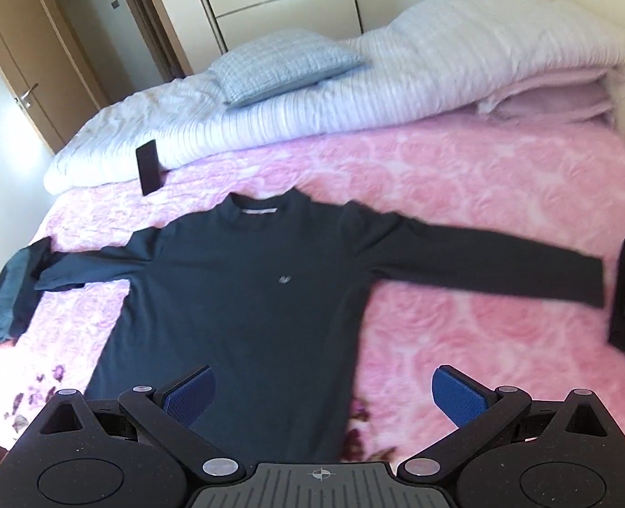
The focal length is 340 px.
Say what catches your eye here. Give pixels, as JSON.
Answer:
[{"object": "door", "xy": [22, 59]}]

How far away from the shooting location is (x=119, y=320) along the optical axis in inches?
22.81

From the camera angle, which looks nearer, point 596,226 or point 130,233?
point 596,226

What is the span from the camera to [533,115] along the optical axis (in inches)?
26.21

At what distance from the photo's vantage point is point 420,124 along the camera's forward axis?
75.2 cm

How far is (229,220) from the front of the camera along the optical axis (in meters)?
0.681

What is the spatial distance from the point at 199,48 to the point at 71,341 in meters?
1.952

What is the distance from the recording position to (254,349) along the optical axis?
18.89 inches

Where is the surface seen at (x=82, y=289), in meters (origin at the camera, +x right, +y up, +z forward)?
(-0.551, -0.070, 0.683)

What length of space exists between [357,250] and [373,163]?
0.249m

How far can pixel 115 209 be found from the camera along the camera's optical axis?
877mm

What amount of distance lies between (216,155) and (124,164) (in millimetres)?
309

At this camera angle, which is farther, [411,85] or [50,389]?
[411,85]

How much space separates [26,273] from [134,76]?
299.6 cm

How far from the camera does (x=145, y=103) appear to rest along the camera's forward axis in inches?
42.88

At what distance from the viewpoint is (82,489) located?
0.039m

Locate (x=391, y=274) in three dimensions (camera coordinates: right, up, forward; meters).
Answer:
(0.119, -0.030, 0.505)

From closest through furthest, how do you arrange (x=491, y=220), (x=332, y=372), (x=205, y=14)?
(x=332, y=372) < (x=491, y=220) < (x=205, y=14)
